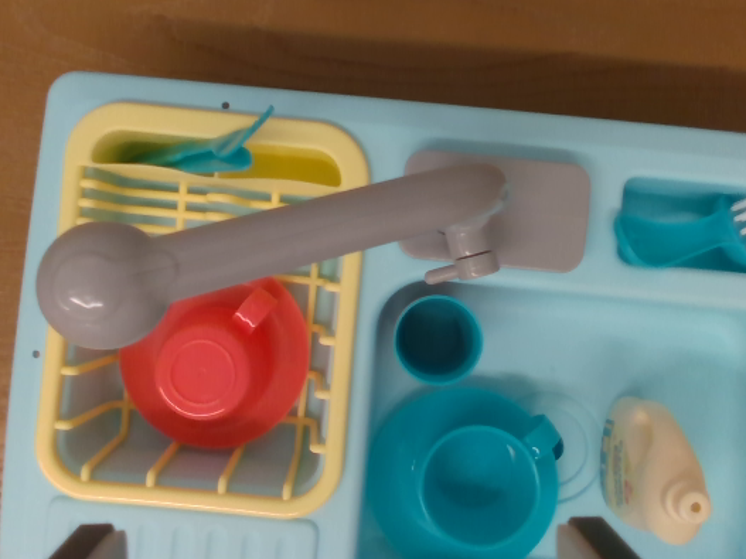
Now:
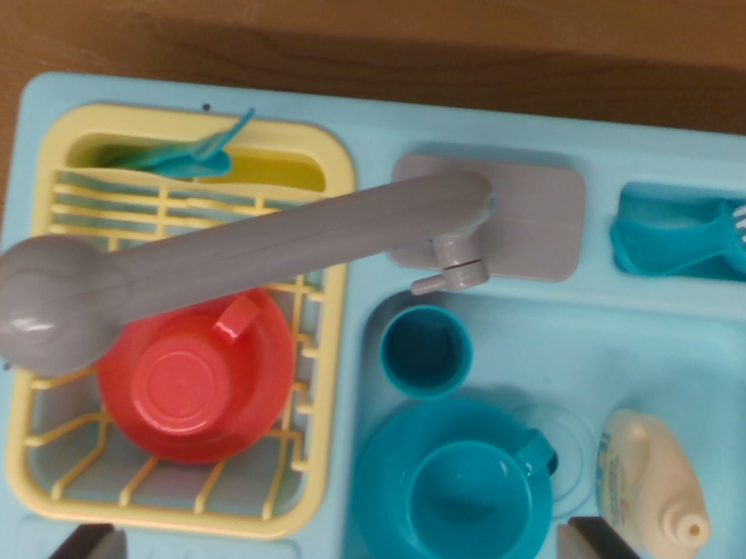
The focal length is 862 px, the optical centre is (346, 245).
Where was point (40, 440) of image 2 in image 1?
[68, 425]
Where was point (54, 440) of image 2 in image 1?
[81, 425]
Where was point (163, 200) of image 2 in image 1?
[183, 195]
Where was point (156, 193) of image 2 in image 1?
[176, 188]
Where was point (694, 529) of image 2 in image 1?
[695, 507]
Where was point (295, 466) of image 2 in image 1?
[313, 449]
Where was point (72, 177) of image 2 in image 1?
[98, 173]
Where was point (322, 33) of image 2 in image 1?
[334, 34]
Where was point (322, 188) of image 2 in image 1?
[337, 183]
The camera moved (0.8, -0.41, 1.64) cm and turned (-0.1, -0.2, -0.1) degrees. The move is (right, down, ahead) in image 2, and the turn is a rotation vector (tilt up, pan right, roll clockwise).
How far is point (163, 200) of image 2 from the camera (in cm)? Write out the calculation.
In image 1: (183, 195)
Lens distortion: small
Without the rotation = (183, 195) rotated by (0.1, 0.2, 0.1) degrees = (186, 193)
Disparity in x = 186 - 163 = 23 px
Pixels from centre = 186 - 346 = -160 px
Depth = (focal length * move right - pixels from centre * move ahead) / disparity = (862 * 0.8 - (-160) * 1.64) / 23 = (689.6 - (-262.4)) / 23 = 952 / 23 = 41.4 cm
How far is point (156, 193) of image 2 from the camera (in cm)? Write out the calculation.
In image 1: (176, 188)
Lens distortion: small
Without the rotation = (176, 188) rotated by (0.1, 0.2, 0.1) degrees = (179, 186)
Disparity in x = 179 - 156 = 23 px
Pixels from centre = 179 - 346 = -167 px
Depth = (focal length * move right - pixels from centre * move ahead) / disparity = (862 * 0.8 - (-167) * 1.64) / 23 = (689.6 - (-273.88)) / 23 = 963.48 / 23 = 41.9 cm
